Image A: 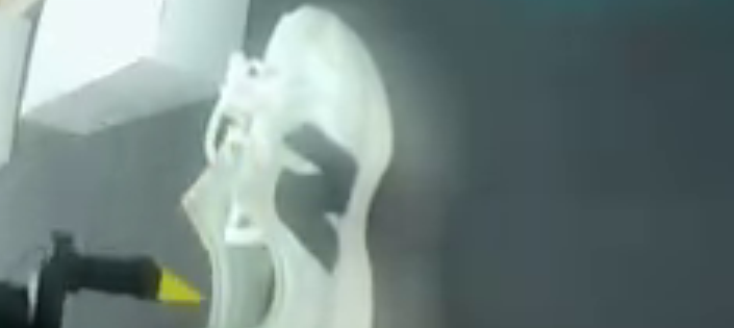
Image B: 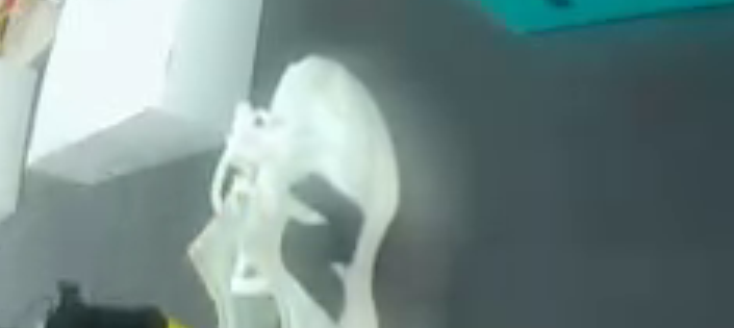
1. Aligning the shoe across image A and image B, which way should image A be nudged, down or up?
down
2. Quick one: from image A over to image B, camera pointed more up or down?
up
